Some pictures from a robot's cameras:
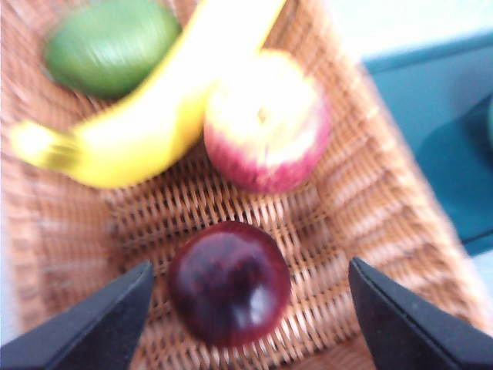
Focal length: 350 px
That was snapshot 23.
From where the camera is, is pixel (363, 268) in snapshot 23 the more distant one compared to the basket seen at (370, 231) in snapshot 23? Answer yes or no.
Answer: No.
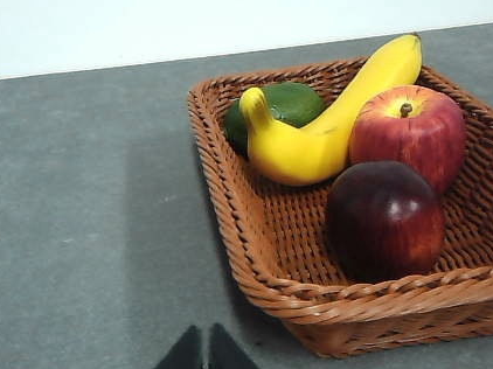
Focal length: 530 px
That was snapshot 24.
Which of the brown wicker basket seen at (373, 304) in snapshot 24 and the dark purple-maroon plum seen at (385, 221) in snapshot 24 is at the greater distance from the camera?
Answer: dark purple-maroon plum
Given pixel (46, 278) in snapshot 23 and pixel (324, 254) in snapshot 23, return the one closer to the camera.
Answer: pixel (46, 278) in snapshot 23
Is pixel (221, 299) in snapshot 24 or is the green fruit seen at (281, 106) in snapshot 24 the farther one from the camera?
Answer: green fruit seen at (281, 106) in snapshot 24
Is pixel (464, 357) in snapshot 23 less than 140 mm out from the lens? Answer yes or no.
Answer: Yes.
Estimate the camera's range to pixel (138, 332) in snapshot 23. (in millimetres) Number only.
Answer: 110
